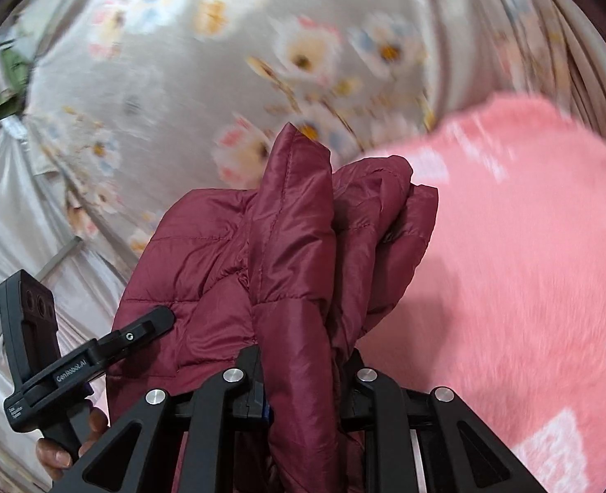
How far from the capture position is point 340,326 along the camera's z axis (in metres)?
0.087

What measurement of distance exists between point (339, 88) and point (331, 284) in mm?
577

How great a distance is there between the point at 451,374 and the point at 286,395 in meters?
0.195

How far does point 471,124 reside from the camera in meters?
0.458

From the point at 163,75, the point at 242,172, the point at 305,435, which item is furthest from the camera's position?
the point at 242,172

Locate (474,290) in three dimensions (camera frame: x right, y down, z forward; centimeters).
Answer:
(19.1, 4.5, 23.4)

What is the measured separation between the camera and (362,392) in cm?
7.2

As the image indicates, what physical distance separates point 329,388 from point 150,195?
2.732 feet

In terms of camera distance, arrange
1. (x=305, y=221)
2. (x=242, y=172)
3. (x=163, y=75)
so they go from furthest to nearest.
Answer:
(x=242, y=172)
(x=163, y=75)
(x=305, y=221)

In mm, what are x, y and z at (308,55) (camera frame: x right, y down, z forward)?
(15, -432, 459)

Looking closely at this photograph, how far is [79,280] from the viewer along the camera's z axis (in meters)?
0.684

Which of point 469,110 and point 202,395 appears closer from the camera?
point 202,395

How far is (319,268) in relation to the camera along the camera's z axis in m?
0.089

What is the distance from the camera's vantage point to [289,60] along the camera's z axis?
0.467m

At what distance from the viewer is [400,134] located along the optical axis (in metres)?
0.586

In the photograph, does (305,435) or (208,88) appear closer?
(305,435)

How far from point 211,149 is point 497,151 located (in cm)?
66.9

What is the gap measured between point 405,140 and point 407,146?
1.07 inches

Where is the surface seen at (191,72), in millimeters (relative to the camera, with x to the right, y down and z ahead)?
(-259, -419, 461)

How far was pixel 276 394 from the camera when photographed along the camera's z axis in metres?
0.072

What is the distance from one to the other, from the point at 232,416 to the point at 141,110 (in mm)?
735

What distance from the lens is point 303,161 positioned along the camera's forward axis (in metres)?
0.111
